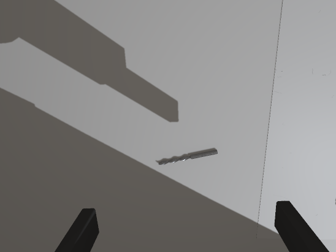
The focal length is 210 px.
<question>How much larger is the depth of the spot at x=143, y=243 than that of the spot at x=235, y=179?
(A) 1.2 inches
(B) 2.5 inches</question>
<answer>(A) 1.2 inches</answer>
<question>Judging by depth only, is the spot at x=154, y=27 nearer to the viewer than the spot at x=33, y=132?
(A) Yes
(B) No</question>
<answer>(A) Yes</answer>
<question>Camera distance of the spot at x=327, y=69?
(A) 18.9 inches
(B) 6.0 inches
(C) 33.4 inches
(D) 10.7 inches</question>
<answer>(B) 6.0 inches</answer>
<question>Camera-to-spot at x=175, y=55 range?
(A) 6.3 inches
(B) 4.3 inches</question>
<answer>(A) 6.3 inches</answer>
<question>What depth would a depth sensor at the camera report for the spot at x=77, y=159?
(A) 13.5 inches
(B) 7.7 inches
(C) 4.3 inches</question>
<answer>(B) 7.7 inches</answer>
